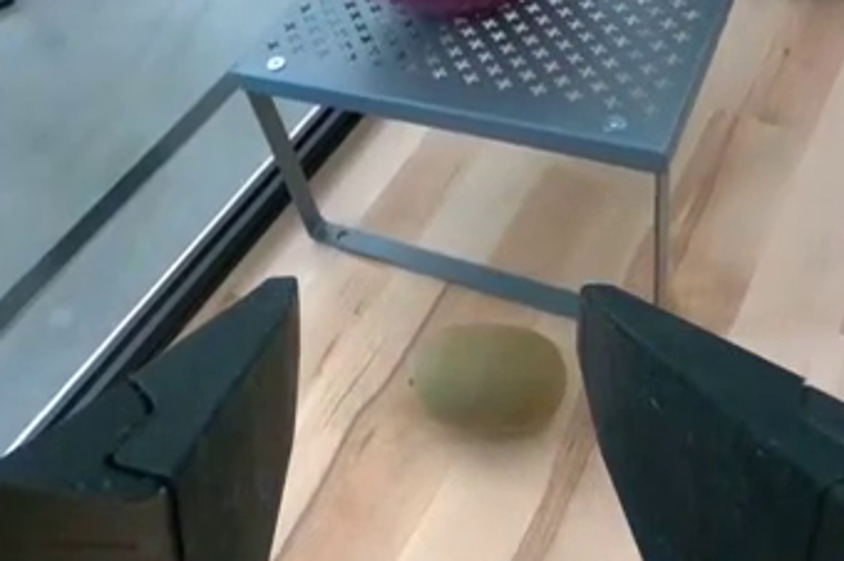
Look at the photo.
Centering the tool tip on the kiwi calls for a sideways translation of 4.5 cm to the right.
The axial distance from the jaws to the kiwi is 21.3 cm.
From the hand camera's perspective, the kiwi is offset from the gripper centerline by 15.5 cm down.
